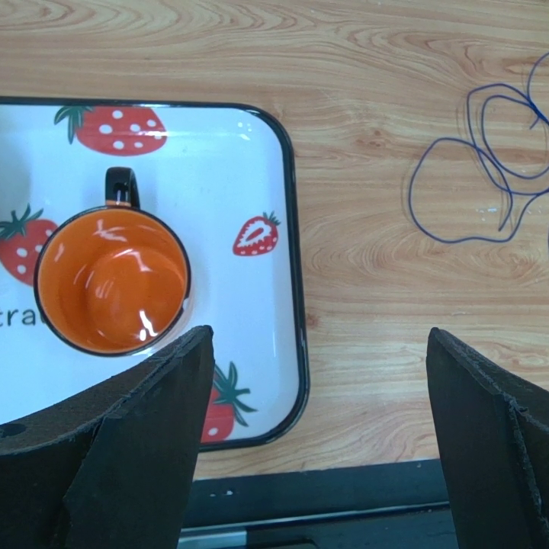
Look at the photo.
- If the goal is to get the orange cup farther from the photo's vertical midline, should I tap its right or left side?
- Right
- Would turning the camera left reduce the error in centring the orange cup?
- Yes
